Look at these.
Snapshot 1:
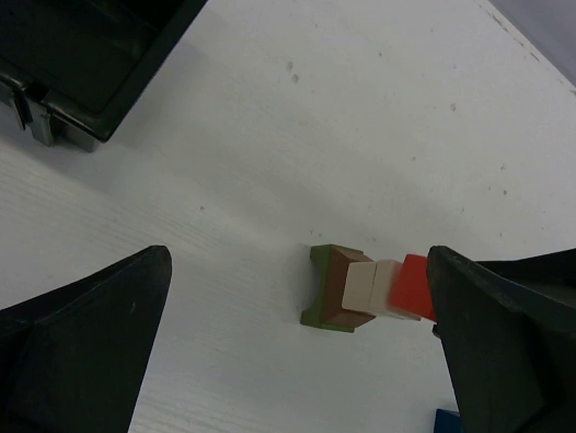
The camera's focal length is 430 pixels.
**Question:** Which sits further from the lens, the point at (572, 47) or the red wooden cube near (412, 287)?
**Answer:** point at (572, 47)

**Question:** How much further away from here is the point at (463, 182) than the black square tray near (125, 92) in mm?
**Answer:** 205

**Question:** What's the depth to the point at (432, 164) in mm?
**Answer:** 399

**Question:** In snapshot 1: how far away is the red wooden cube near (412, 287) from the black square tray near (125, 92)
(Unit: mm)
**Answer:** 173

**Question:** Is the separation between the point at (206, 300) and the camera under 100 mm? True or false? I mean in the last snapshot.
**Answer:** false

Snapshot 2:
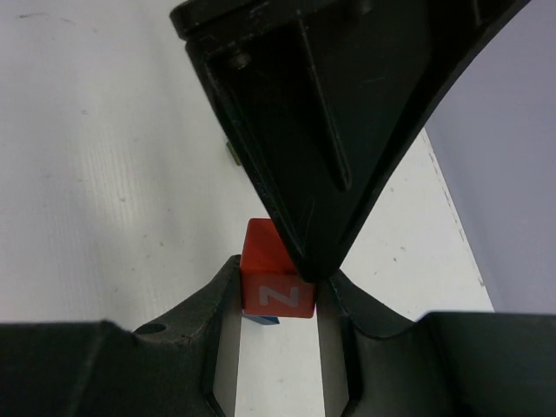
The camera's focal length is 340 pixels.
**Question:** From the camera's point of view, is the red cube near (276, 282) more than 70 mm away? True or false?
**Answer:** true

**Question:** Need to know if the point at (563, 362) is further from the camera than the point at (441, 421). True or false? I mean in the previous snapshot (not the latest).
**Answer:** false

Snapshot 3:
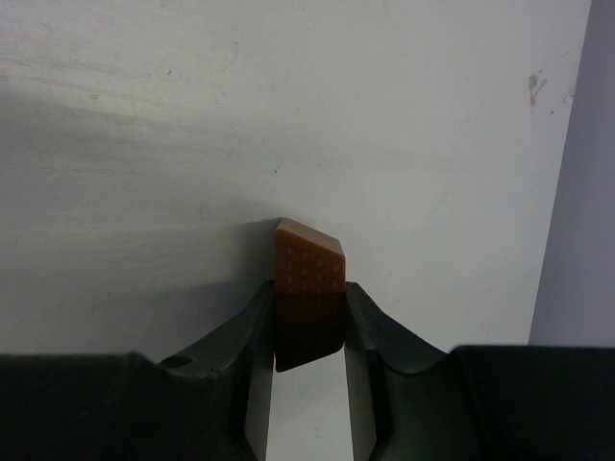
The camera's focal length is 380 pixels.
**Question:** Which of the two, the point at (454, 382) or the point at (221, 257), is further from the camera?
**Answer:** point at (221, 257)

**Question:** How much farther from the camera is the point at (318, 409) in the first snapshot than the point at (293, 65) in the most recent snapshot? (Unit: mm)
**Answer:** 183

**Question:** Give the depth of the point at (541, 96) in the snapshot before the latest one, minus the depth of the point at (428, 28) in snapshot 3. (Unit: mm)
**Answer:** 336

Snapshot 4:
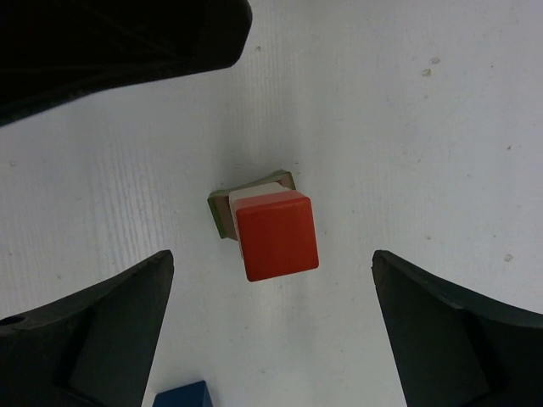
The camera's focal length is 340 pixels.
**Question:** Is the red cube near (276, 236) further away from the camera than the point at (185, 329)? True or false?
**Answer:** false

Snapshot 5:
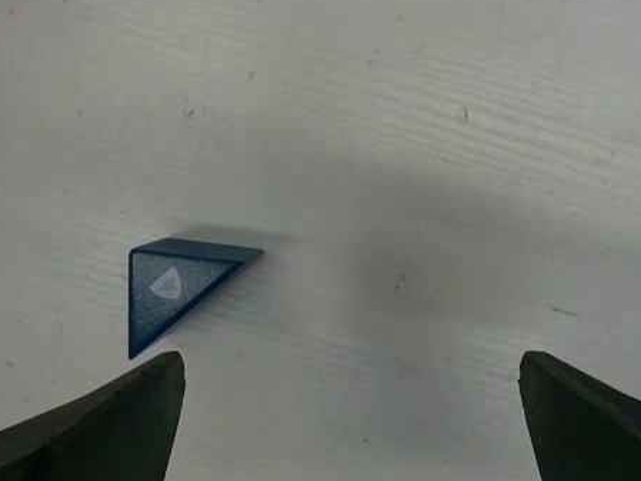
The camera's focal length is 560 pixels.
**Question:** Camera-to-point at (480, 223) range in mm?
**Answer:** 201

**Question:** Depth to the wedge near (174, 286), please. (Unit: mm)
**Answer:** 193

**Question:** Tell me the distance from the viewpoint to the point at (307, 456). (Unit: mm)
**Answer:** 225

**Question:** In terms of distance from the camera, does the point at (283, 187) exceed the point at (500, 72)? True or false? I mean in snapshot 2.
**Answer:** false

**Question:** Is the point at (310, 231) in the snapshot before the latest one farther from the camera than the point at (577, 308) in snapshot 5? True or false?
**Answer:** false

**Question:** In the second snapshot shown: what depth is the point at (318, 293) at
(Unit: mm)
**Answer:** 125

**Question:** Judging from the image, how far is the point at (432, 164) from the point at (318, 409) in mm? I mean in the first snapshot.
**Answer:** 238

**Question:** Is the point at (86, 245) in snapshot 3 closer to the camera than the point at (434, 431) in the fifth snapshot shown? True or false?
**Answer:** true

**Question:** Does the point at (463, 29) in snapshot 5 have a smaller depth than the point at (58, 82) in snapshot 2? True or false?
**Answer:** true

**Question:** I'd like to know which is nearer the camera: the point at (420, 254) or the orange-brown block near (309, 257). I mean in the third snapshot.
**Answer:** orange-brown block near (309, 257)

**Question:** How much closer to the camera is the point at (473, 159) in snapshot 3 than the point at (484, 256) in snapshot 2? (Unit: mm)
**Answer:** 370

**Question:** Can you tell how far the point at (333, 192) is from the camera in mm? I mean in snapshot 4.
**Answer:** 264

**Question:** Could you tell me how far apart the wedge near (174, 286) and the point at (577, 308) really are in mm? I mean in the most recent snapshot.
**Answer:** 144

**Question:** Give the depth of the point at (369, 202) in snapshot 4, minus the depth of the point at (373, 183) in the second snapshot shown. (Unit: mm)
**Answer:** 169

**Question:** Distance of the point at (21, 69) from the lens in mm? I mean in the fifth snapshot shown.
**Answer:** 225

